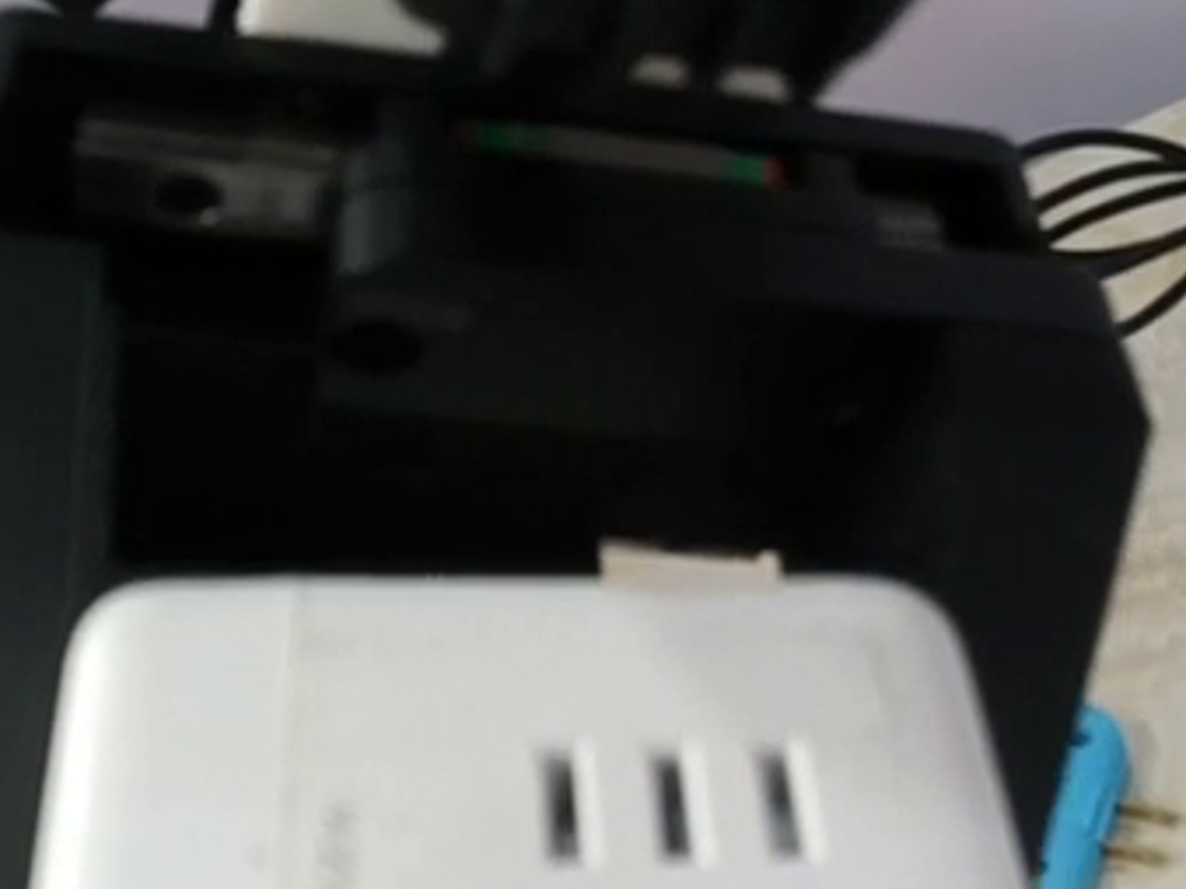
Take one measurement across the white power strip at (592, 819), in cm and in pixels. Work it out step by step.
True span: about 5.6 cm
Endpoints: (43, 819), (1005, 819)
Span in pixels = 1005 - 43 = 962 px
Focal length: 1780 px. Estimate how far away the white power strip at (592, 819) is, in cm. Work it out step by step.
Depth = focal length * true span / span in pixels = 1780 * 5.6 / 962 = 10.4 cm
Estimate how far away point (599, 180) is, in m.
0.150
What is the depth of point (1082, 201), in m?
0.455
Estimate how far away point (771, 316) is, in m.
0.145
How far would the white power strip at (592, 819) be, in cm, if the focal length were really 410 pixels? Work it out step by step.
Depth = focal length * true span / span in pixels = 410 * 5.6 / 962 = 2.4 cm
